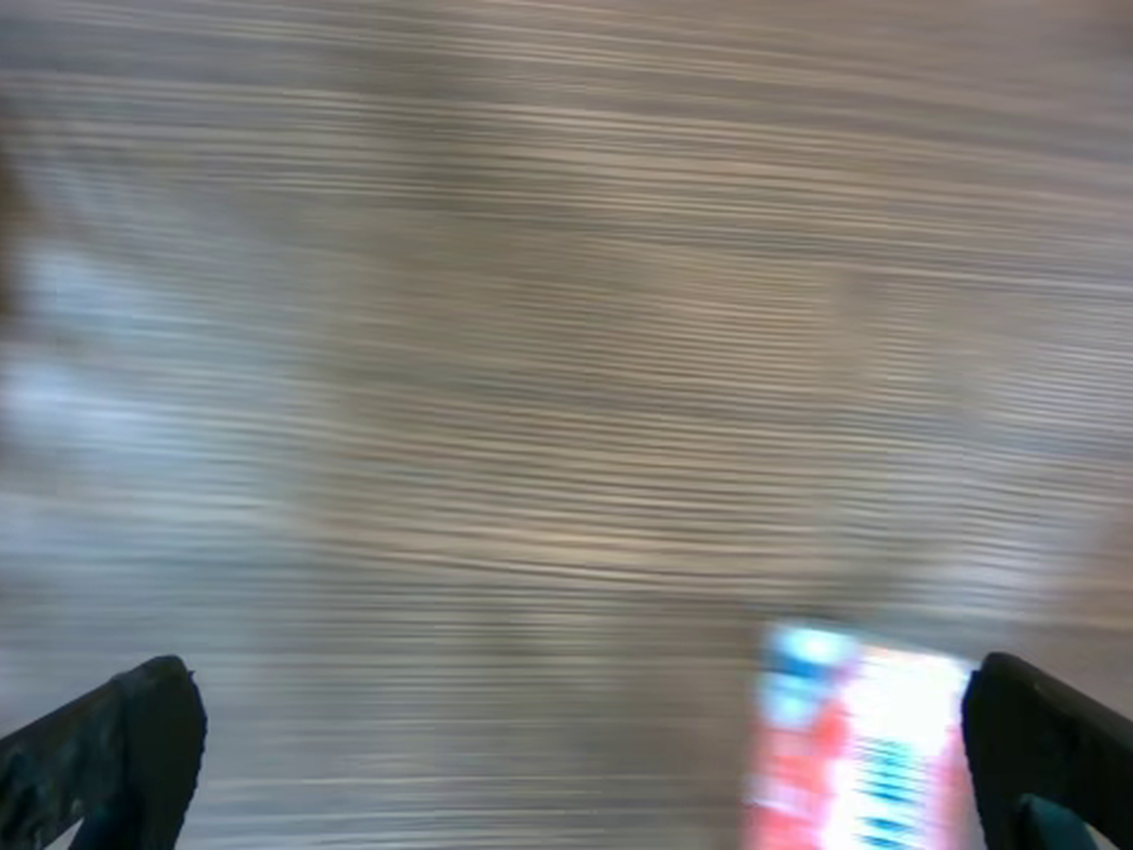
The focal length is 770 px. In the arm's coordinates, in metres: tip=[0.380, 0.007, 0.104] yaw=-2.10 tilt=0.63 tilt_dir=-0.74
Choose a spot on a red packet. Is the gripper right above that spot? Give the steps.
Red packet: pixel (860, 775)
Going straight down, the gripper lands at: (519, 616)
Gap right in the image ≈ 0.072 m
Gap up in the image ≈ -0.031 m
Image right, in the arm's axes = (cos(yaw), sin(yaw)) = (cos(-2.10), sin(-2.10)) = (-0.505, -0.863)
Image up, in the arm's axes = (-sin(yaw), cos(yaw)) = (0.863, -0.505)
Move = gap right × image right + gap up × image up = 0.072 × (-0.505, -0.863) + (-0.031) × (0.863, -0.505) = (-0.063, -0.046) m
Goal = tip + move = (0.380, 0.007) + (-0.063, -0.046) = (0.317, -0.039) m
Length of the move = √((-0.063)² + (-0.046)²) = 0.078 m
Lined up (within 0.02 m)? 0.078 ≥ 0.02, so no
